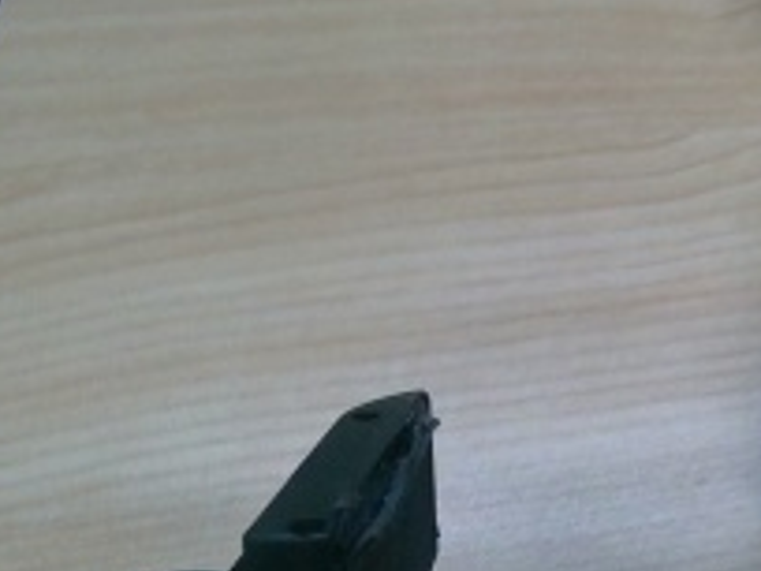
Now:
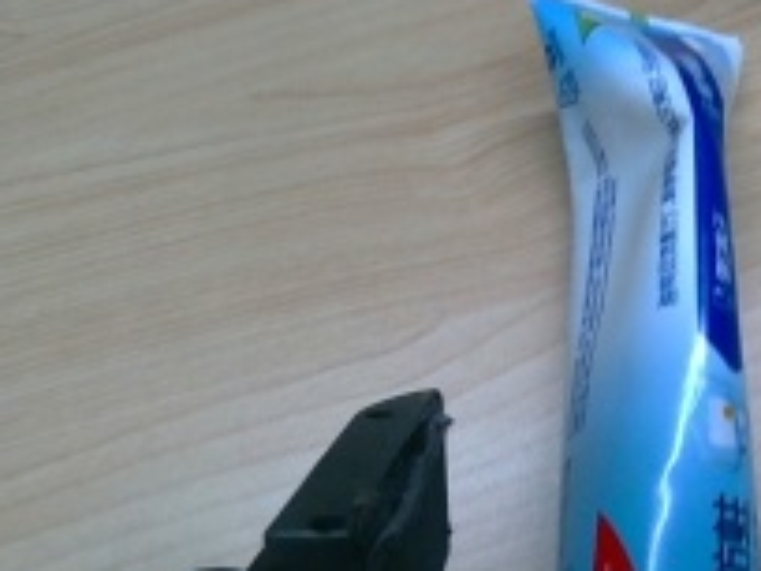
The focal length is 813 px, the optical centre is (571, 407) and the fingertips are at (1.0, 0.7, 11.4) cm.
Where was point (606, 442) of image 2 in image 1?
out of view
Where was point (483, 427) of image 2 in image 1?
[732, 219]
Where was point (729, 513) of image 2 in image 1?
out of view
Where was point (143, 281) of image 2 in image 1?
[409, 62]
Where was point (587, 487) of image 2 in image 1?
out of view
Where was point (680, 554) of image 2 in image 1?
out of view
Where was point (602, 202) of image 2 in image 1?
out of view
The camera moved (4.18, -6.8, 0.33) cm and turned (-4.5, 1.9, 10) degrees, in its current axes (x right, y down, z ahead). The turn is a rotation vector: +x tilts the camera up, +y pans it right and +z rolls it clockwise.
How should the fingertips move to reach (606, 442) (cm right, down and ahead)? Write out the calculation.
Match in image 1: out of view, so can't triangulate
Depth by eye ≈ 14.3 cm
Right of the camera = (x − centre x) × depth ÷ focal length = (606 − 571) × 14.3 ÷ 813 = 0.6 cm
Down from the camera = (y − centre y) × depth ÷ focal length = (442 − 407) × 14.3 ÷ 813 = 0.6 cm
Offset = (right, down, depth) − fingertips = (0.6, 0.6, 14.3) − (1.0, 0.7, 11.4) = (-0.4, -0.1, 2.9) cm
Would the fingertips close on that exact spot? no
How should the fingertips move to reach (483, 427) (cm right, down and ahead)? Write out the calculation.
Match in image 1: (732, 219)
Lens distortion: small
Corrected for the turn = (732, 219) rotated by (4.5, -1.9, -10) degrees = (666, 128)
Parallax in y = 128 − 427 = -299 px
Pixels from centre = 128 − 407 = -279 px
Depth = (focal length × move down − pixels from centre × move ahead) ÷ parallax = (813 × (-6.8) − (-279) × 0.33) ÷ (-299) = (-5528.4 − (-92.07)) ÷ (-299) = -5436.33 ÷ (-299) = 18.2 cm
Right of the camera = (x − centre x) × depth ÷ focal length = (483 − 571) × 18.2 ÷ 813 = -2.0 cm
Down from the camera = (y − centre y) × depth ÷ focal length = (427 − 407) × 18.2 ÷ 813 = 0.4 cm
Offset = (right, down, depth) − fingertips = (-2.0, 0.4, 18.2) − (1.0, 0.7, 11.4) = (-3.0, -0.3, 6.8) cm
Would the fingertips close on that exact spot? no
